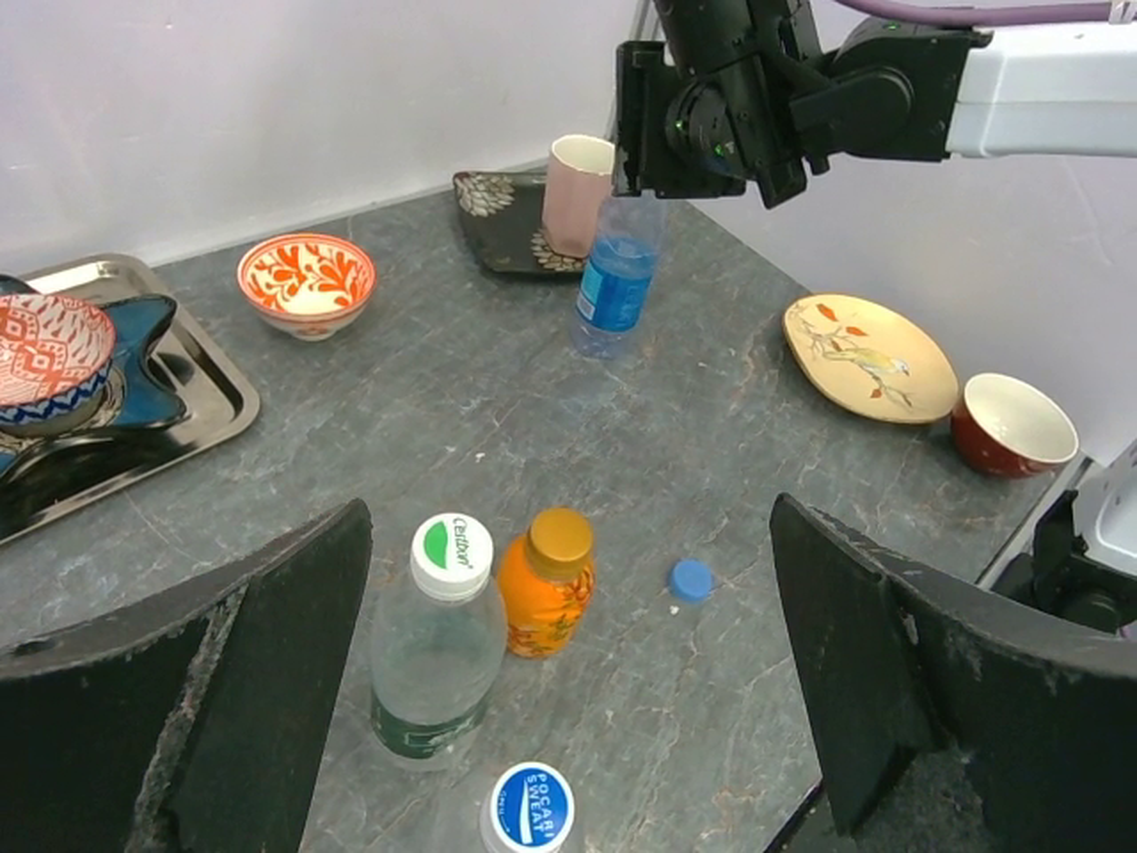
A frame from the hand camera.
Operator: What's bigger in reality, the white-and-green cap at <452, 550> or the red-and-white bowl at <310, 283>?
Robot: The red-and-white bowl.
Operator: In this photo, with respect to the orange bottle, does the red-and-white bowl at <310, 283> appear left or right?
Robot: Left.
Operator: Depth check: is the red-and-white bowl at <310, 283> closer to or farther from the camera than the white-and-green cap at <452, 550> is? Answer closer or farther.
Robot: Farther.
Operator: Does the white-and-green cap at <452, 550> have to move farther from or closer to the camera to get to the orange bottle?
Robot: Farther.
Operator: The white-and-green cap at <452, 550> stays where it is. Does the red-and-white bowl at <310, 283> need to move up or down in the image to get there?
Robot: Down.
